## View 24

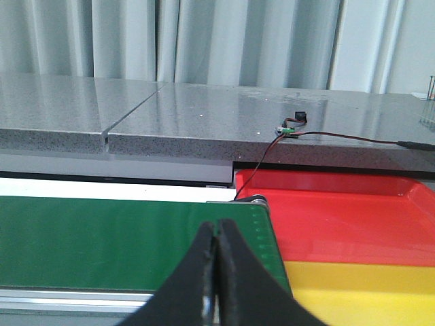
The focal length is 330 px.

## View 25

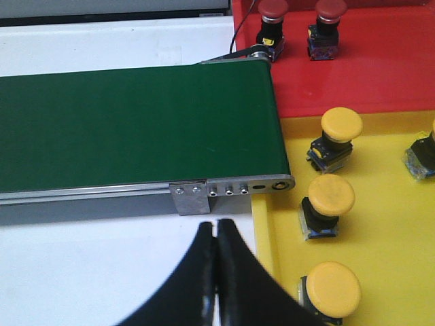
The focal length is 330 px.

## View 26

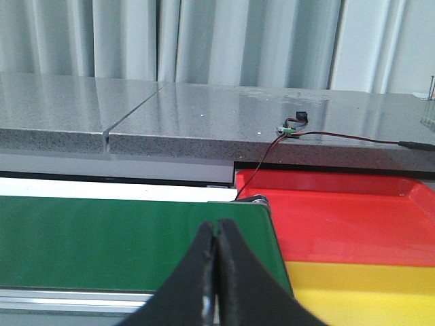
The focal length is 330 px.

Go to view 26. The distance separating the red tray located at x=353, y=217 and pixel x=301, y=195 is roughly 9 cm.
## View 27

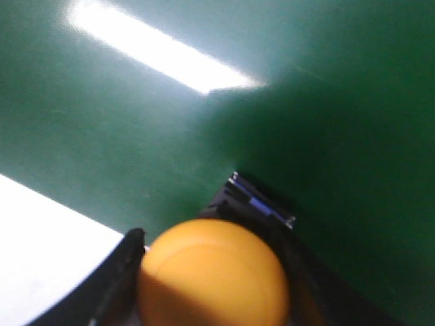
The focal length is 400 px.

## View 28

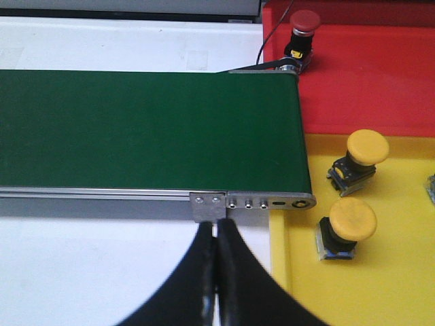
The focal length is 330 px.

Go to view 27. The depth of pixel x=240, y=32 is 16 cm.
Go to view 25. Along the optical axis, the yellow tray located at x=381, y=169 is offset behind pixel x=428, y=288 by 7 cm.
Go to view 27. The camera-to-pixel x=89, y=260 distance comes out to 26 cm.
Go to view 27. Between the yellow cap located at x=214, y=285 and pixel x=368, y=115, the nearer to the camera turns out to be the yellow cap located at x=214, y=285.
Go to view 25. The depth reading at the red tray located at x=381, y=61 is 47 cm.
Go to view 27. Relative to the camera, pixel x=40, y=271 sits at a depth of 26 cm.
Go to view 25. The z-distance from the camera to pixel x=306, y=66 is 47 cm.
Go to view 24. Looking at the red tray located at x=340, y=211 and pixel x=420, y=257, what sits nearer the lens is pixel x=420, y=257.
